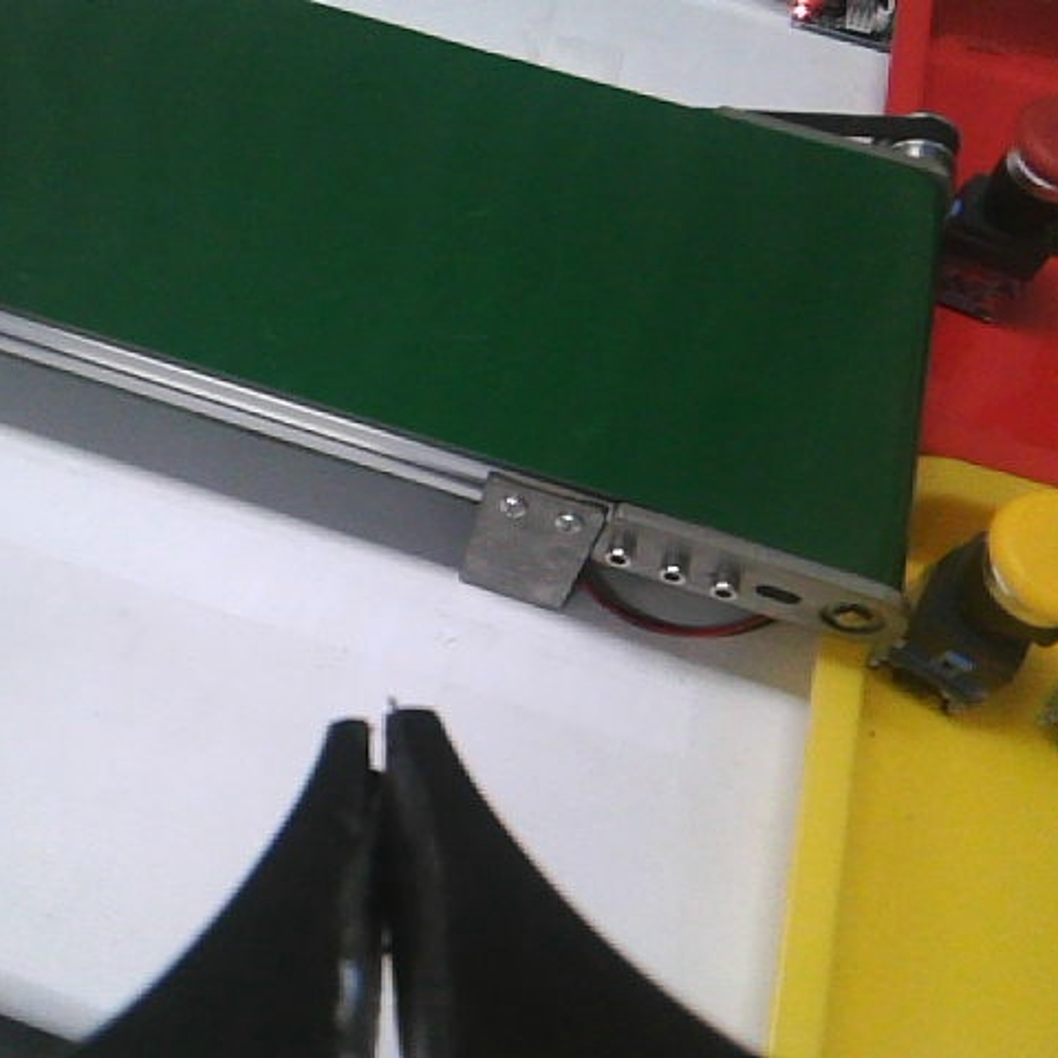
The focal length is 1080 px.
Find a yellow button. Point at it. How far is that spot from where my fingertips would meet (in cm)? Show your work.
Where the fingertips would meet: pixel (402, 801), depth ~ 11.7 cm
Yellow button: pixel (1026, 563), depth ~ 27.5 cm
Forward = object depth - fingertip depth = 27.5 - 11.7 = 15.8 cm
Right of the fingertips ~ 16.1 cm
Down from the fingertips ~ -1.7 cm
Distance = sqrt(forward**2 + right**2 + down**2) = sqrt(15.8**2 + 16.1**2 + (-1.7)**2) = 22.6 cm
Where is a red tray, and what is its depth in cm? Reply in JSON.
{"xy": [999, 355], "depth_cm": 39.8}
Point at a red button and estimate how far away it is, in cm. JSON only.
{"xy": [1048, 144], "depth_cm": 34.5}
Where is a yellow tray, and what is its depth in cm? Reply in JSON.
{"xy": [933, 884], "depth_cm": 31.2}
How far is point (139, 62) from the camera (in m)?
0.349
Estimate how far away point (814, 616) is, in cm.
29.3
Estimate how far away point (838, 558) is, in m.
0.281
